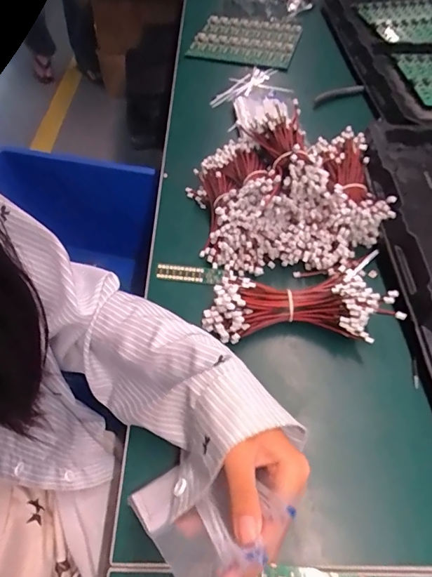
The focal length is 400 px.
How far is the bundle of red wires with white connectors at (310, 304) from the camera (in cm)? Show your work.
Opposite edges: (201, 318), (405, 316)
True size ≈ 21.1 cm
Size in the image = √((405 - 201)² + (318 - 316)²) = 204 px
Depth = focal length · true size / size in the image = 400 · 21.1 / 204 = 41.4 cm
